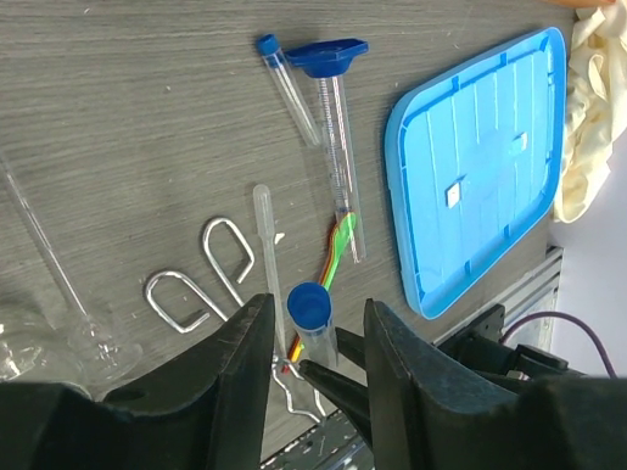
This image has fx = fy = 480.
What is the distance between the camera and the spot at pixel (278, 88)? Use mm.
326 mm.
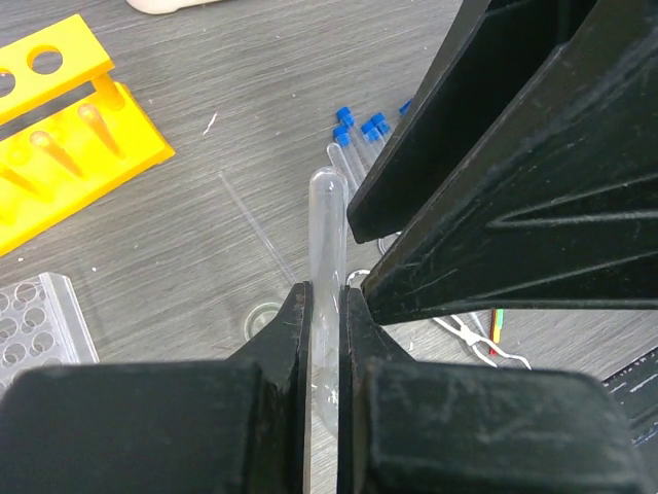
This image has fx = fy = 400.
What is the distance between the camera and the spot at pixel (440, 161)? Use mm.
117 mm.
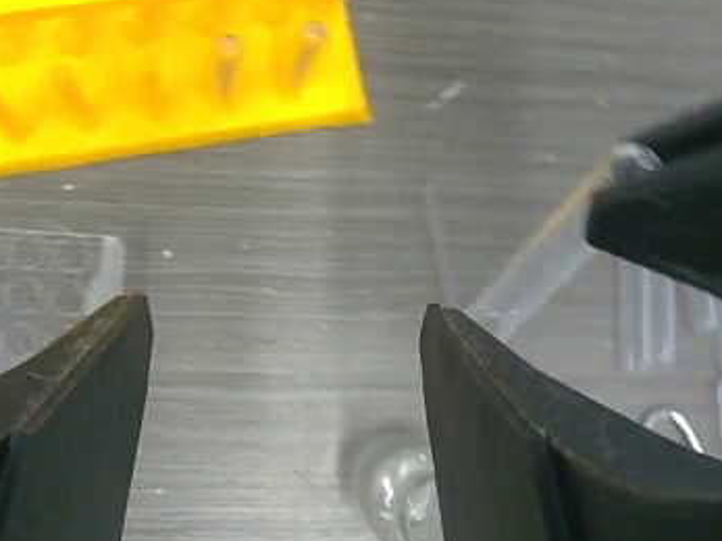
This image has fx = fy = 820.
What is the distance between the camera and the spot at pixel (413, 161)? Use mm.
405 mm.
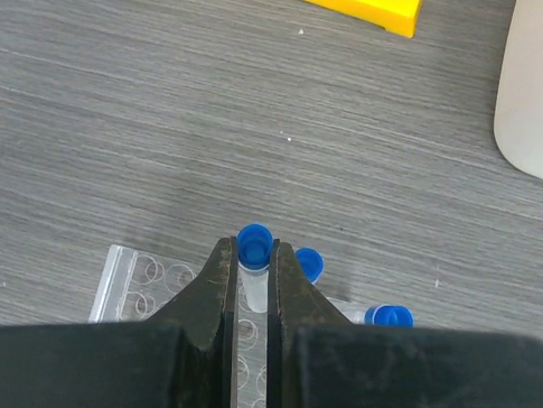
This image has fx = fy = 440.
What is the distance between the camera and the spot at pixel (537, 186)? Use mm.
268 mm.
